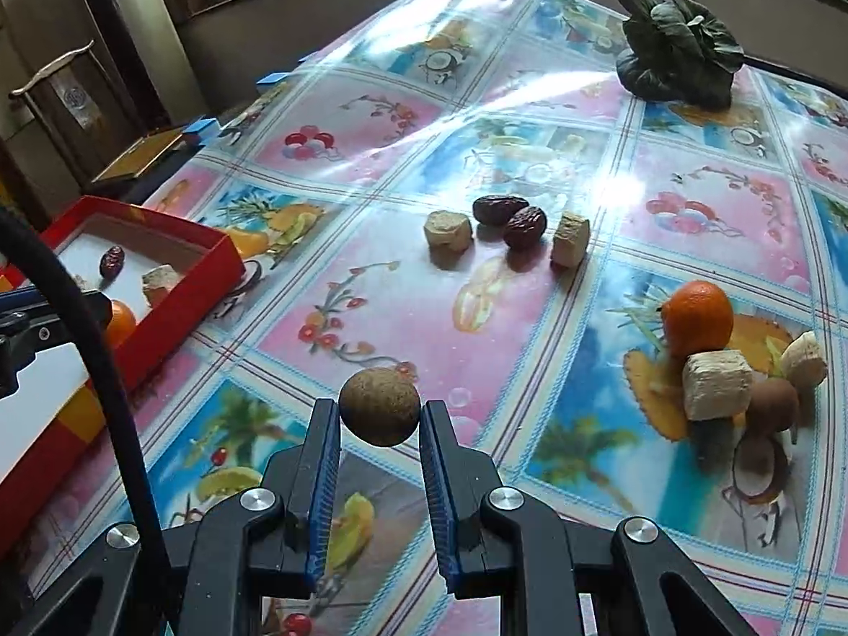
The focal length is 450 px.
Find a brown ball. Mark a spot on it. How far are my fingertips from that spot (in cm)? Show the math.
Where the fingertips would meet: at (375, 425), depth: about 12.9 cm
Brown ball: at (377, 400), depth: about 11.8 cm
Forward = object depth - fingertip depth = 11.8 - 12.9 = -1.1 cm
Right of the fingertips: about 0.1 cm
Down from the fingertips: about -1.0 cm
Total distance = sqrt(forward^2 + right^2 + down^2) = sqrt((-1.1)^2 + 0.1^2 + (-1.0)^2) = 1.5 cm
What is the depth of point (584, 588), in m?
0.06
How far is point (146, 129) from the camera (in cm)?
167.4
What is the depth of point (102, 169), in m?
1.50
